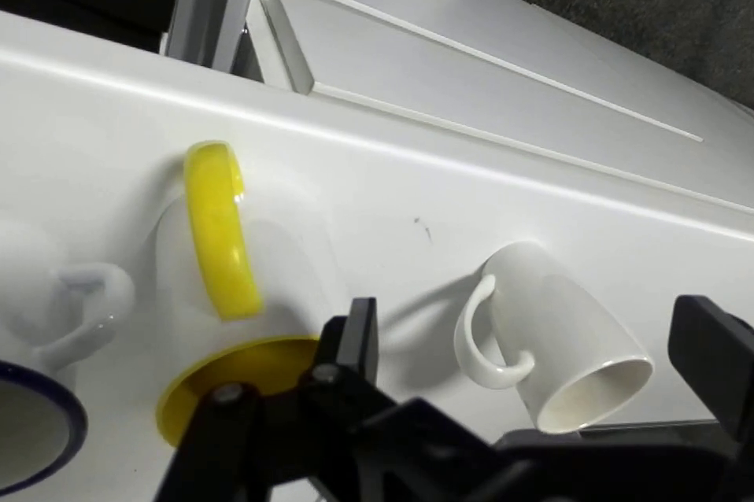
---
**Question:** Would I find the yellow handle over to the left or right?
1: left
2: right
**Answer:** 1: left

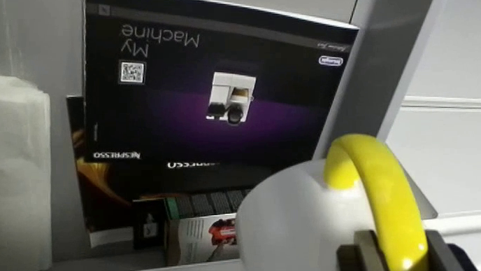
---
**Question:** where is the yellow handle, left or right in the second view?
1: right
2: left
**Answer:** 1: right

